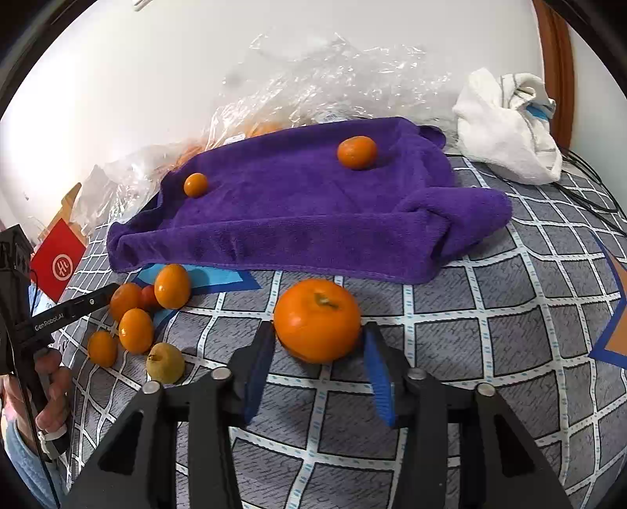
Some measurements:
The spot at 381,173 — depth? [cm]
=> 22.3 centimetres
If you measured from the camera, would the spot at 347,364 or the spot at 353,155 be closer?
=> the spot at 347,364
Which is nearer to the camera, would you say: the spot at 301,307 or the spot at 429,260?
=> the spot at 301,307
Depth comparison between the spot at 405,220 and the spot at 356,437: which is farther?
=> the spot at 405,220
